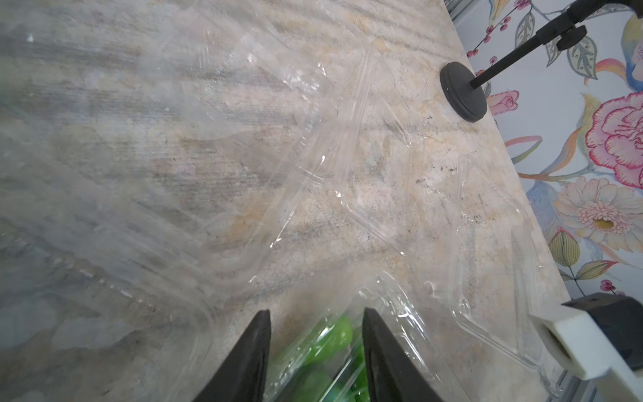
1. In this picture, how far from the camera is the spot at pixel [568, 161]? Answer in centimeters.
43.7 cm.
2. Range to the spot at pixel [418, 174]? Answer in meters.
0.291 m.
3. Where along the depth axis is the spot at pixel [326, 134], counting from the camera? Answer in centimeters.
23.6 cm.
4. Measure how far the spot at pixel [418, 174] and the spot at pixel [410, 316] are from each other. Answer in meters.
0.159 m.
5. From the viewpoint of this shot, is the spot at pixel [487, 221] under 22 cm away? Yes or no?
No.
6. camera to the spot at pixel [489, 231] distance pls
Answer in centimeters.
33.5 cm.
